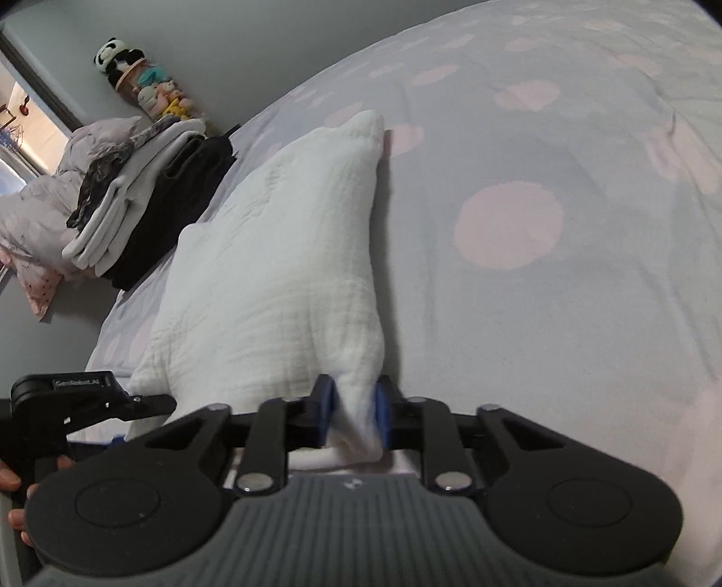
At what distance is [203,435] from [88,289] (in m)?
1.558

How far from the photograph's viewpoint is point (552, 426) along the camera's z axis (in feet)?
0.364

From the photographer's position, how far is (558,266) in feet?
0.481

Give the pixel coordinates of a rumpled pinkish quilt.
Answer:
(40,211)

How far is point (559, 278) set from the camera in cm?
14.3

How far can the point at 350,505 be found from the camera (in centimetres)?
5.1

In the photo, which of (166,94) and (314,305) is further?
(166,94)

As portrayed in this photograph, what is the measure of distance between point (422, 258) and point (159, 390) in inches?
7.89

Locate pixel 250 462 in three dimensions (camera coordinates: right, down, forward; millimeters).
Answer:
(-23, 33, 64)

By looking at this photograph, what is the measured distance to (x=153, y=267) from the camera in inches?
22.53

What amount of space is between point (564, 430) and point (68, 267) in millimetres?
1367

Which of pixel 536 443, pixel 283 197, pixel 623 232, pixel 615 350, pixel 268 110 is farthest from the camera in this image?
pixel 268 110

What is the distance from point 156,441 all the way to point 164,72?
2225 mm

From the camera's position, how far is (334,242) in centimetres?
17.9

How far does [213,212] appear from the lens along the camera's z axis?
501mm

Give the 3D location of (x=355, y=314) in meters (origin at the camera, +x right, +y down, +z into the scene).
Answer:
(-0.001, 0.004, 0.154)

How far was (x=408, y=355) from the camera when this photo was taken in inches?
6.54

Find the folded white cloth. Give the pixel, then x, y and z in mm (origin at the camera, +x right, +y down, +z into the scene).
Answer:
(275,280), at (-43, -14, 174)

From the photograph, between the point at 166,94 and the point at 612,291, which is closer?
the point at 612,291
